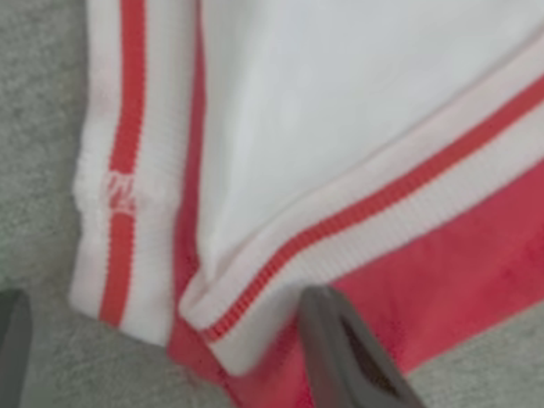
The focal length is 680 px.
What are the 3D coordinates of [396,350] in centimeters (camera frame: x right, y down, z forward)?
(2.1, 2.5, 11.9)

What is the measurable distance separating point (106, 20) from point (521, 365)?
0.099 metres

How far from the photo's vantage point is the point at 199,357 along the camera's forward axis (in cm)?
10.9

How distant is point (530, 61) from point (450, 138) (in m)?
0.017

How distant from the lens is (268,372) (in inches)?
4.43

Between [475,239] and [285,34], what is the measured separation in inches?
1.88

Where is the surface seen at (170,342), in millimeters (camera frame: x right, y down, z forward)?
(-16, 22, 107)

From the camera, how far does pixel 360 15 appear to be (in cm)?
10.4

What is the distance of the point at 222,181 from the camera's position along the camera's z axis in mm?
101

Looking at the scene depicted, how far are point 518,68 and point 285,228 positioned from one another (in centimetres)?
4.4

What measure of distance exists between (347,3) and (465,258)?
46mm

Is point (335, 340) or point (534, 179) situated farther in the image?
point (534, 179)

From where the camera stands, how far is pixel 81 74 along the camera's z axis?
0.093m

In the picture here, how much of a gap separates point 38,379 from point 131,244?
2.7 cm

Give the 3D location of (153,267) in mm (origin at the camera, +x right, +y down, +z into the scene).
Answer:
(-18, 10, 103)

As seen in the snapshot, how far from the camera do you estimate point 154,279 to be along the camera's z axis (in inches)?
4.07

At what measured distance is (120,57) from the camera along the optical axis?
9.4cm

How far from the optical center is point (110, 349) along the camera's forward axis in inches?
4.13

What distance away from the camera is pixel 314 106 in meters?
0.105
